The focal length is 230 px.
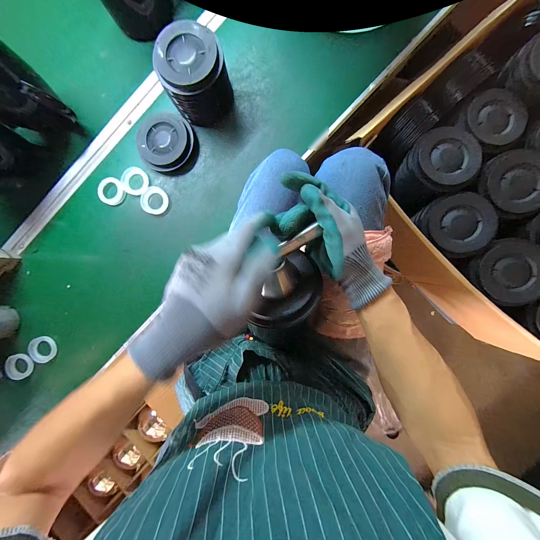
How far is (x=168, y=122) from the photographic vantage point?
0.48 m

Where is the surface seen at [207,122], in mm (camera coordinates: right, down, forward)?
(-134, -315, 494)

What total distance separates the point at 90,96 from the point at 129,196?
26.5cm

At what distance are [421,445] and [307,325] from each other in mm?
201

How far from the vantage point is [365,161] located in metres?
0.33

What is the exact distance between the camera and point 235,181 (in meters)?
0.50

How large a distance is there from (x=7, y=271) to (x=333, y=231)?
75.1 cm

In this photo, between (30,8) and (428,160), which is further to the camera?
(30,8)

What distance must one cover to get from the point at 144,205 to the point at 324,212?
16.85 inches

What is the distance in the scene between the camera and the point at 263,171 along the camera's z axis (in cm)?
36.4

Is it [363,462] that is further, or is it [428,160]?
[428,160]

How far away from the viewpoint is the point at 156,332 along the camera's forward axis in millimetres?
200

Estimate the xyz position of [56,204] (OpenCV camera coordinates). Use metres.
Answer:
(-0.497, -0.152, 0.540)

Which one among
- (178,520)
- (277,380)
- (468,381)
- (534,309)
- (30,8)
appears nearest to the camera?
(178,520)

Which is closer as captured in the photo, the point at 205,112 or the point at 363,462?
the point at 363,462

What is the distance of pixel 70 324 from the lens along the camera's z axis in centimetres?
55.7

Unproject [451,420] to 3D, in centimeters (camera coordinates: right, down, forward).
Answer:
(19.5, 16.1, 24.9)

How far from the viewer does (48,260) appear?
542mm

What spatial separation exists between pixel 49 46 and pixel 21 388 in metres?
0.79

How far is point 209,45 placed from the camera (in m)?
0.40

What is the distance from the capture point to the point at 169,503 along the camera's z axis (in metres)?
0.17

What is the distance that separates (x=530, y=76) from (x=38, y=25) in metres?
1.02

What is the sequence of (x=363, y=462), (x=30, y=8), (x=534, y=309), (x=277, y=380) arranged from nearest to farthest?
(x=363, y=462)
(x=277, y=380)
(x=534, y=309)
(x=30, y=8)
